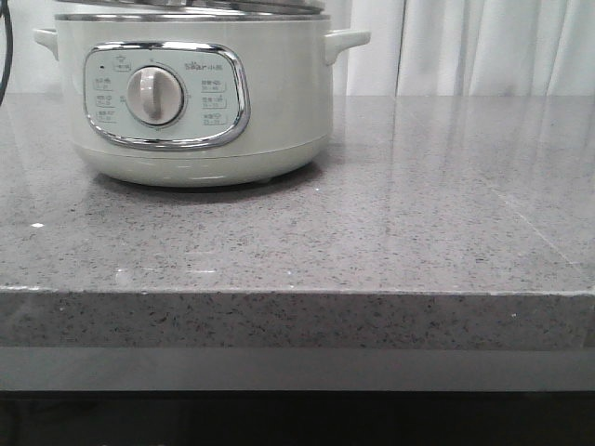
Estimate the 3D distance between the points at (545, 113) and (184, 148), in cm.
75.1
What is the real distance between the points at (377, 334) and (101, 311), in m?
0.157
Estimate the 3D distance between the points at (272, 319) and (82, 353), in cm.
13.0
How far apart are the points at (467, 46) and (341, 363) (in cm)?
73.3
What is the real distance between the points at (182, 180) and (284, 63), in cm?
11.8
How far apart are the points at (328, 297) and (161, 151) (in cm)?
17.5
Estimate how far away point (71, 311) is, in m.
0.257
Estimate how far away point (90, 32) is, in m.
0.327
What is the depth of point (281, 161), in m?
0.371
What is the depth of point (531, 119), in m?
0.868
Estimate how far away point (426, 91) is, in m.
0.836
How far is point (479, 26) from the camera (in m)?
0.812
